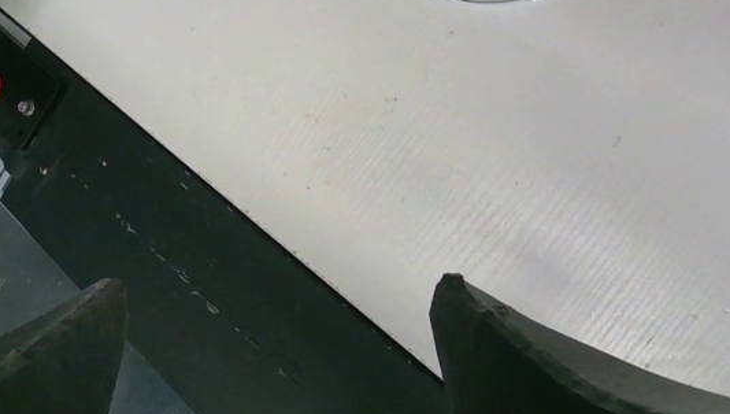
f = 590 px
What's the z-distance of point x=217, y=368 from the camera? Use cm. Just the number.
39.7
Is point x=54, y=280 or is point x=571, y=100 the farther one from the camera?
point x=54, y=280
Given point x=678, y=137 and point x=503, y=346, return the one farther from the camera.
point x=678, y=137
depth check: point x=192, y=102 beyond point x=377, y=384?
yes
